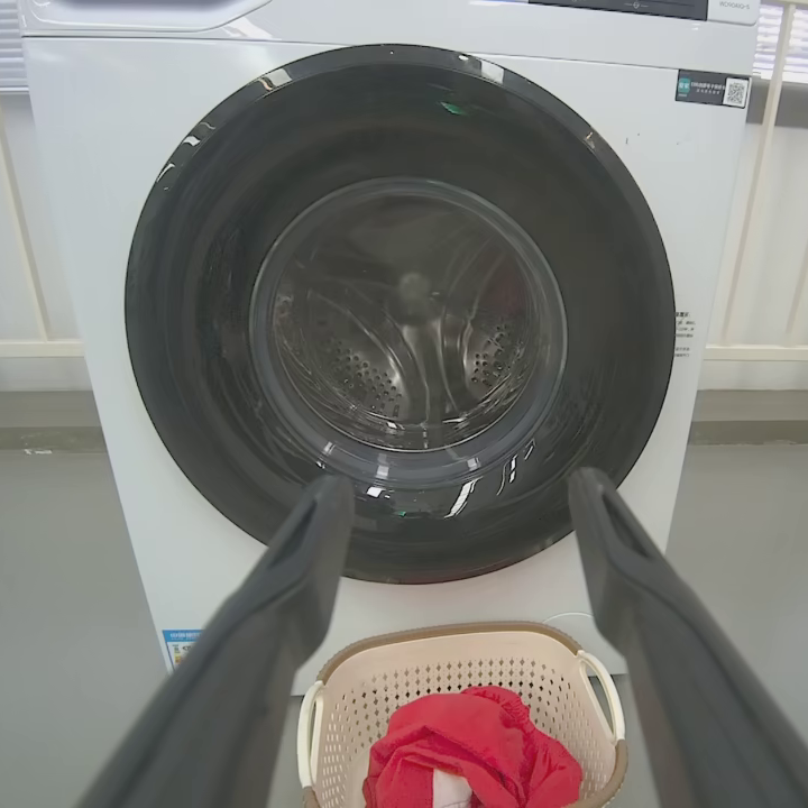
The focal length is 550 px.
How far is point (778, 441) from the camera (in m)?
1.57
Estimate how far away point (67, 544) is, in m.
1.02
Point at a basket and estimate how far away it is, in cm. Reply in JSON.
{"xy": [392, 669], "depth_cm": 64.3}
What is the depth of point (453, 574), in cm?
59.2
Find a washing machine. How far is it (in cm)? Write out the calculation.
Pixel: (392, 192)
Edge pixels: (84, 341), (703, 341)
Size in the image = 703 - 84 = 619 px
Actual size ≈ 60.0 cm
Depth = focal length * actual size / size in the image = 550 * 60.0 / 619 = 53.3 cm
